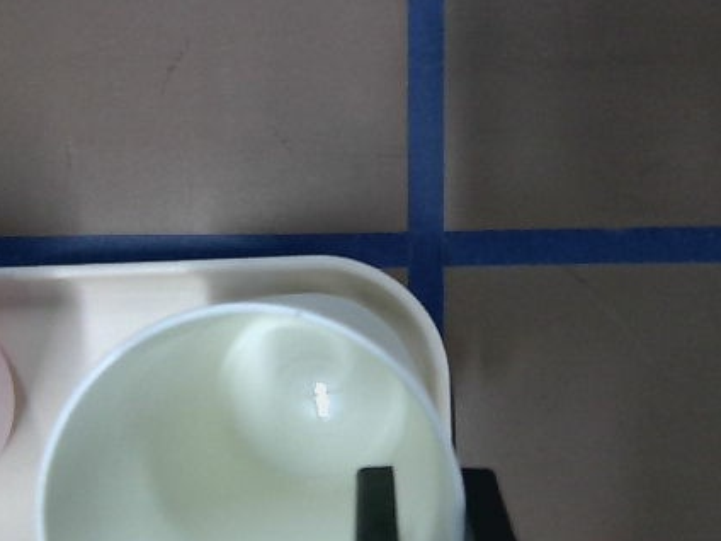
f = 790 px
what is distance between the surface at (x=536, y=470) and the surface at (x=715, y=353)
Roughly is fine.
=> 6 cm.
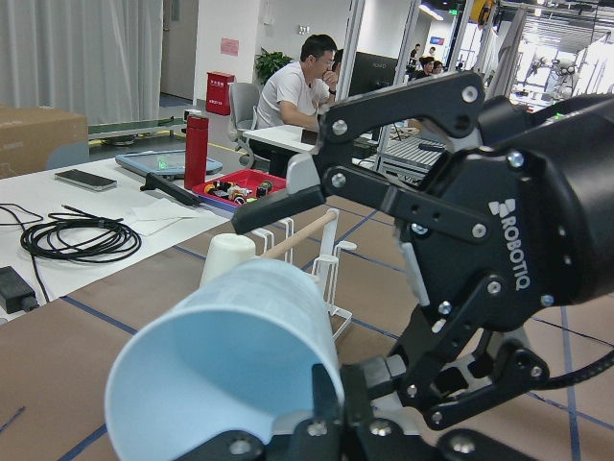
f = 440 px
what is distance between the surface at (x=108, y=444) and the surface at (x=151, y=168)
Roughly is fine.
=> 106 cm.
